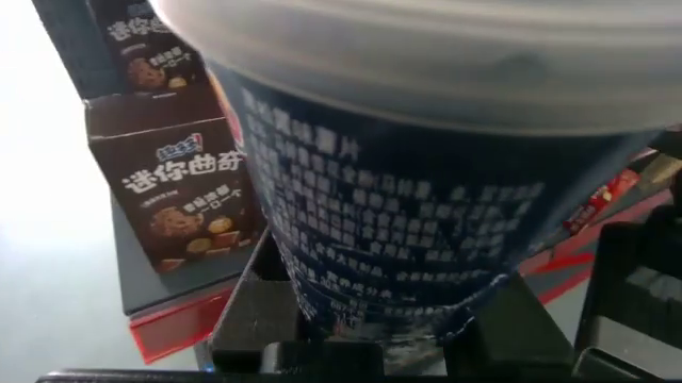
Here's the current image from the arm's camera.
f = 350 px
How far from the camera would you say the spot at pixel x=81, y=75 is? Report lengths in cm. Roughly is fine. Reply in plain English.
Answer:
Roughly 28 centimeters from the viewpoint.
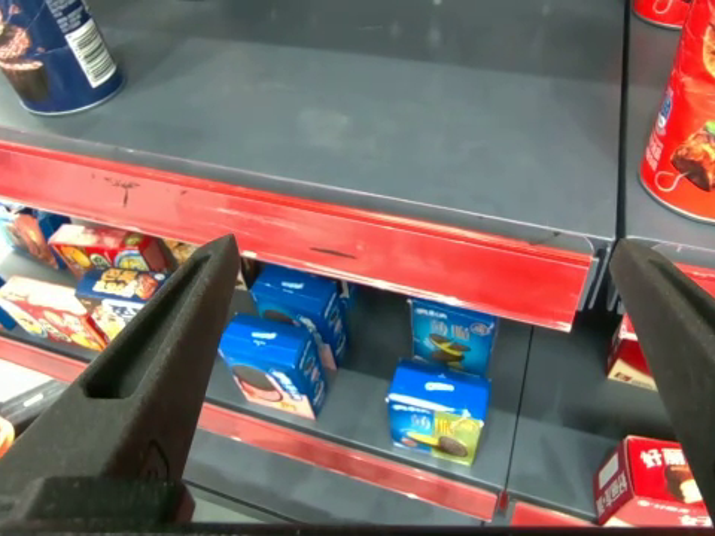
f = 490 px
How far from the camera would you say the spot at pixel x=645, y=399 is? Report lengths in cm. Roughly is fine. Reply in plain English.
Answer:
Roughly 59 centimeters from the viewpoint.
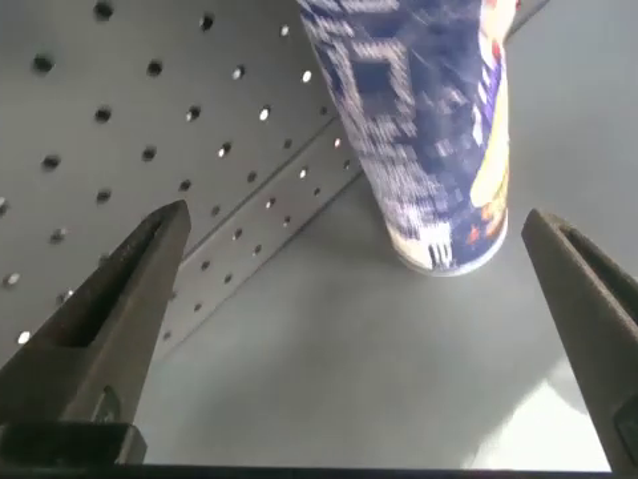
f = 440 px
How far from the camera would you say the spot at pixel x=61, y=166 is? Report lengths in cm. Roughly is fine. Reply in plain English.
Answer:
Roughly 16 centimeters from the viewpoint.
